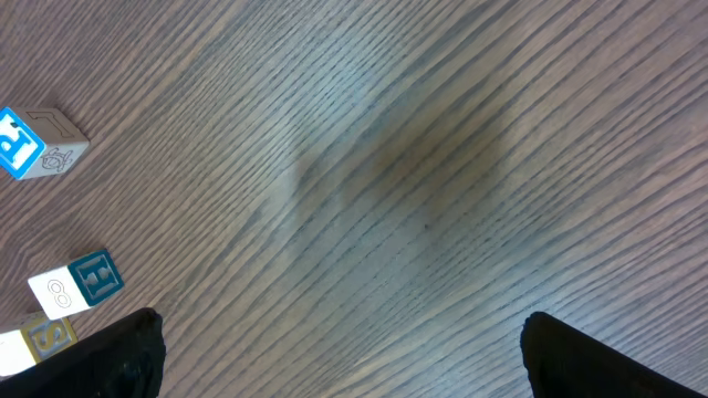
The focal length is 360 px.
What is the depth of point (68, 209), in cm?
24.0
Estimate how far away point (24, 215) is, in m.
0.245
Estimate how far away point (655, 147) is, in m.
0.190
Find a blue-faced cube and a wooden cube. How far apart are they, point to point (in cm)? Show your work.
Blue-faced cube: pixel (42, 142), depth ≈ 20.3 cm
Wooden cube: pixel (35, 336), depth ≈ 23.9 cm
Gap across the image ≈ 13.0 cm
Depth gap = 23.9 - 20.3 = 3.6 cm
Distance = √(gap across the image² + depth gap²) = √(13.0² + 3.6²) = 13.5 cm
